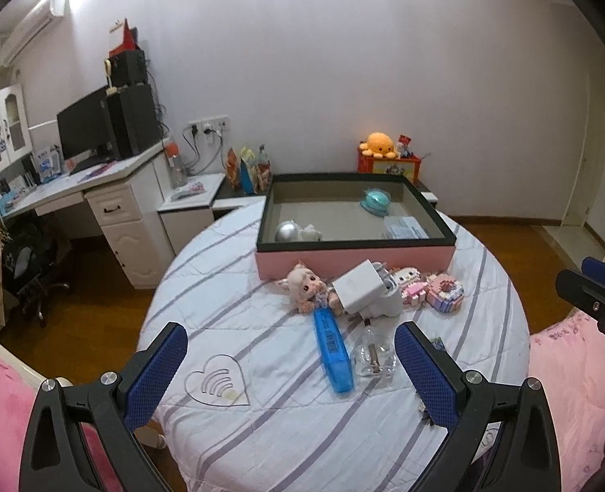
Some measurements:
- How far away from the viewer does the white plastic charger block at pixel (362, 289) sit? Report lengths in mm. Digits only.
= 255
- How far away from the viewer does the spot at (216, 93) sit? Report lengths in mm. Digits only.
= 1141
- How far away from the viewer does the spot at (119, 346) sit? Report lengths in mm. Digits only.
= 955
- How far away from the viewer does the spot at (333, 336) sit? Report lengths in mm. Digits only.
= 252
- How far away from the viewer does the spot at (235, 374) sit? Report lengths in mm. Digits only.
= 225
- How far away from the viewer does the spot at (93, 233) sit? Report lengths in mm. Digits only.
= 1652
